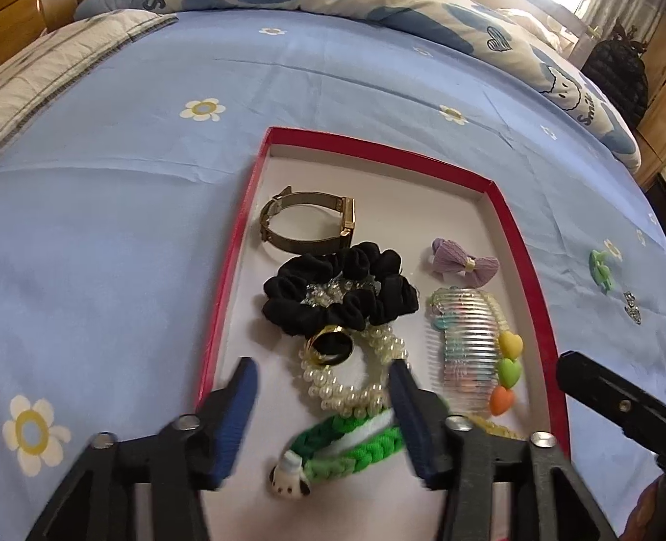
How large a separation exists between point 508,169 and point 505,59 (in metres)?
0.56

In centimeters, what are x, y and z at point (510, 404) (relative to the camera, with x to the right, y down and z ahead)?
(10.8, 7.8, 14.6)

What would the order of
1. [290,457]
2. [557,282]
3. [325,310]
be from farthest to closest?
[557,282] → [325,310] → [290,457]

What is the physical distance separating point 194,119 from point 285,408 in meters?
0.26

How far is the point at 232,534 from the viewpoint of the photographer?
94 mm

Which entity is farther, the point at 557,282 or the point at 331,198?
the point at 557,282

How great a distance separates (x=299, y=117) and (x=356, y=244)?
0.16 meters

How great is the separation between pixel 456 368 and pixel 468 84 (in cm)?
55.8

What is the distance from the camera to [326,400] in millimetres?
132

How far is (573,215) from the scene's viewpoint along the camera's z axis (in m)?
0.33

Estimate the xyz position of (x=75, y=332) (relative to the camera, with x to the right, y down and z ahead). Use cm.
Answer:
(-14.8, 3.3, 12.4)

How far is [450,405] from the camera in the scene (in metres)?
0.16

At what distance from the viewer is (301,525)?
105 mm

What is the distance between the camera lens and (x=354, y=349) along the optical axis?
161 mm

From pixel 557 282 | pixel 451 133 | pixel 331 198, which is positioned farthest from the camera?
pixel 451 133

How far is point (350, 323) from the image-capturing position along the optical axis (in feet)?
0.47

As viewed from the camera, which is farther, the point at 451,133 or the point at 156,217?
the point at 451,133

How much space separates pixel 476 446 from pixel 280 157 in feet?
0.76

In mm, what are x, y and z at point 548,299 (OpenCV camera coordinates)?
(200, 23, 228)

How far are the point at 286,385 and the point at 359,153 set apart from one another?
192 millimetres

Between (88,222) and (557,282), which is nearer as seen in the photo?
(88,222)

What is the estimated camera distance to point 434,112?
0.35 meters

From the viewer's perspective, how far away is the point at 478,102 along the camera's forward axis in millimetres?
425
